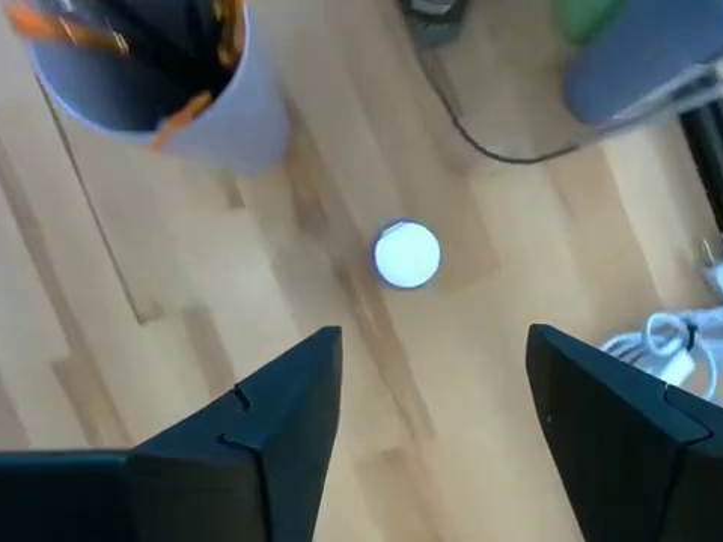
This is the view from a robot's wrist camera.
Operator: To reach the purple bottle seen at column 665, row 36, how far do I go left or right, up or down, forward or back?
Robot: 10.0cm to the right, 7.5cm up, 12.8cm forward.
